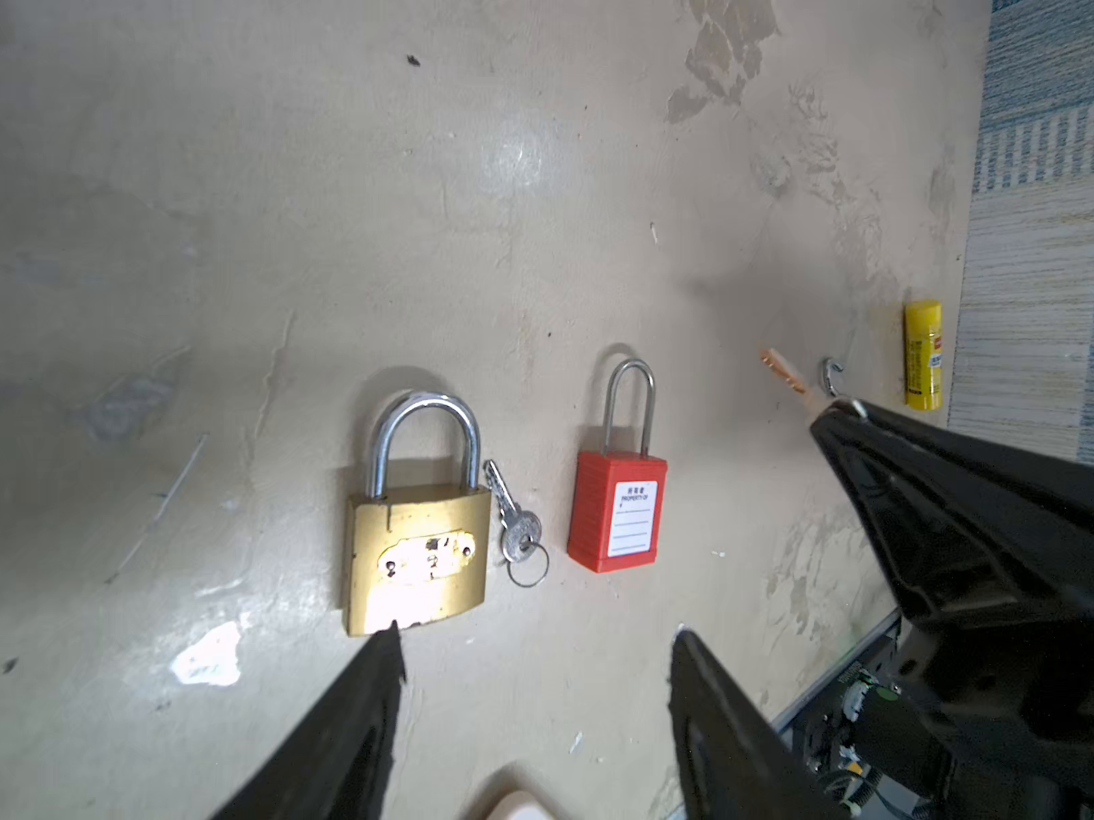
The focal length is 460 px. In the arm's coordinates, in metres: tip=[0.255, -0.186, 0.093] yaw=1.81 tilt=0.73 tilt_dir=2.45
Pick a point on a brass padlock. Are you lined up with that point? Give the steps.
Brass padlock: pixel (418, 554)
Where the gripper would land if it went straight down: (413, 558)
Error right in the image: about 0.001 m
Error up in the image: about 0.001 m
Image right, in the arm's axes = (cos(yaw), sin(yaw)) = (cos(1.81), sin(1.81)) = (-0.237, 0.972)
Image up, in the arm's axes = (-sin(yaw), cos(yaw)) = (-0.972, -0.237)
Move = error right * image right + error up * image up = 0.001 * (-0.237, 0.972) + 0.001 * (-0.972, -0.237) = (-0.001, 0.001) m
New position = tip + move = (0.255, -0.186) + (-0.001, 0.001) = (0.254, -0.185) m
Distance to move = sqrt((-0.001)^2 + 0.001^2) = 0.001 m
Lined up (within 0.02 m)? 0.001 < 0.02, so yes
